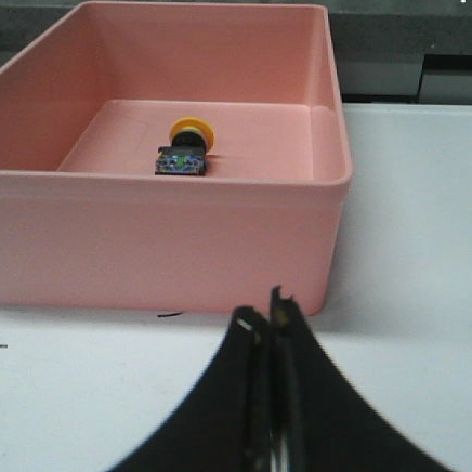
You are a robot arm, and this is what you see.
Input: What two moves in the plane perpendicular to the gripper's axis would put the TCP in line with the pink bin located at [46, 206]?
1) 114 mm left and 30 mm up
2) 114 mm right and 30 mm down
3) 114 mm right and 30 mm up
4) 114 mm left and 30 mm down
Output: 4
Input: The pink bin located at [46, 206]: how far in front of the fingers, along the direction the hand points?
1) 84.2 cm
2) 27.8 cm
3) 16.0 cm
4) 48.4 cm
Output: 3
